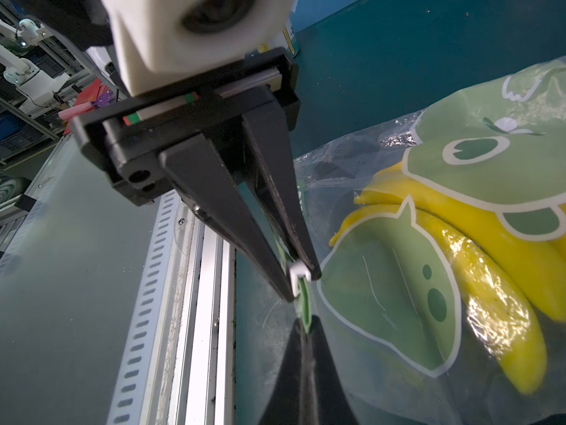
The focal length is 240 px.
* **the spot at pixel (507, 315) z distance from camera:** 11.8 cm
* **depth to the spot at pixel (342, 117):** 33.9 cm
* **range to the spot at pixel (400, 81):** 32.6 cm
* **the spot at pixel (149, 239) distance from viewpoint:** 37.0 cm
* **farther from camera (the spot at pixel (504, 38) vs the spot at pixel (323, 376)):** the spot at pixel (504, 38)
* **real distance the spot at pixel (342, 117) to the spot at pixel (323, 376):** 33.2 cm
